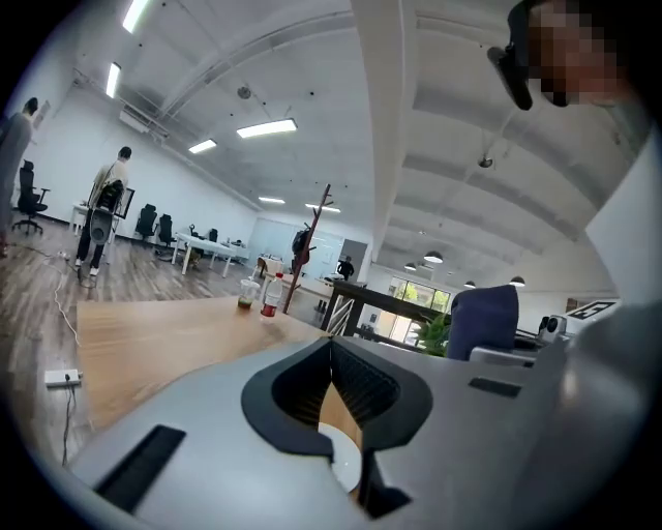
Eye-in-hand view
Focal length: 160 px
> What depth does the camera see the bottle at [270, 296] at?
0.61 m
> Determine the distance from pixel [366, 129] to pixel [368, 142].
0.30 m
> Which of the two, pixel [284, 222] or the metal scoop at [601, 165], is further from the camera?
metal scoop not visible
